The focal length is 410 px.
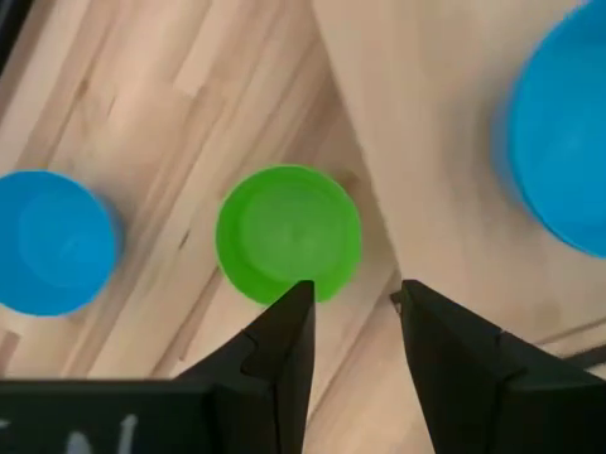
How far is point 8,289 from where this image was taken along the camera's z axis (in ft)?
1.090

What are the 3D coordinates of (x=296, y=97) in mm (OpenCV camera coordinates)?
(-6, -112, 357)

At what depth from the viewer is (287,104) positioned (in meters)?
0.358

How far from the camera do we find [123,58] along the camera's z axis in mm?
352

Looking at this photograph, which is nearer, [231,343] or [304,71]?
[231,343]

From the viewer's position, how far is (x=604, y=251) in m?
0.175

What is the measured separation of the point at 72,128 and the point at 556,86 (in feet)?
1.191

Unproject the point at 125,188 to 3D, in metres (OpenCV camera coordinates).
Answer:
(-0.154, -0.034, 0.364)

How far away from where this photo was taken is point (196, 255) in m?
0.371

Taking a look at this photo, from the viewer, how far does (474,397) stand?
6.6 centimetres

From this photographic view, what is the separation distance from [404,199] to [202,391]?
0.202 meters

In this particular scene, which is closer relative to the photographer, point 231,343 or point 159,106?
point 231,343

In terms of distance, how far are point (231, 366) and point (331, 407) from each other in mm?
364

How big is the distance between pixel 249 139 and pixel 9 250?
0.703 feet

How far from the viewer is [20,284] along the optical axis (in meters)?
0.338

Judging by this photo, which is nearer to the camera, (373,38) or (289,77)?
(373,38)

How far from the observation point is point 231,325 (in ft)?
1.243

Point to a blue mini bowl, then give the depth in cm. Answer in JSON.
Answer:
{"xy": [39, 240], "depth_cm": 34.8}
